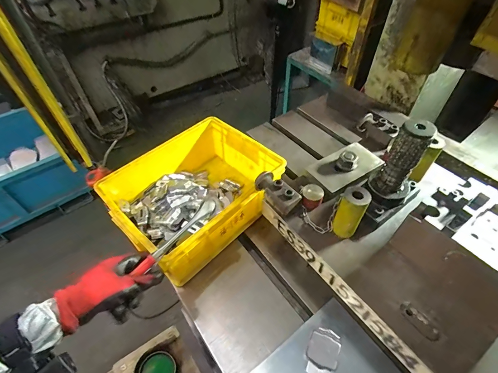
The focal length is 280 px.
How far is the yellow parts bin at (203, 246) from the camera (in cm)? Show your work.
Opposite edges: (135, 247), (255, 139)
Physical size ≈ 37.4 cm
Size in pixels = sqrt((255 - 135)^2 + (247 - 139)^2) = 161 px
Depth = focal length * physical size / size in pixels = 280 * 37.4 / 161 = 65.0 cm
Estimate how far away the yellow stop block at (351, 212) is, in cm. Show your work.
Opposite edges: (362, 186), (337, 236)
Physical size ≈ 9.1 cm
Size in pixels = sqrt((362 - 337)^2 + (236 - 186)^2) = 56 px
Depth = focal length * physical size / size in pixels = 280 * 9.1 / 56 = 45.5 cm
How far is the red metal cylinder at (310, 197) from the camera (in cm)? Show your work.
Opposite edges: (311, 183), (311, 210)
Physical size ≈ 5.1 cm
Size in pixels = 210 - 183 = 27 px
Depth = focal length * physical size / size in pixels = 280 * 5.1 / 27 = 52.9 cm
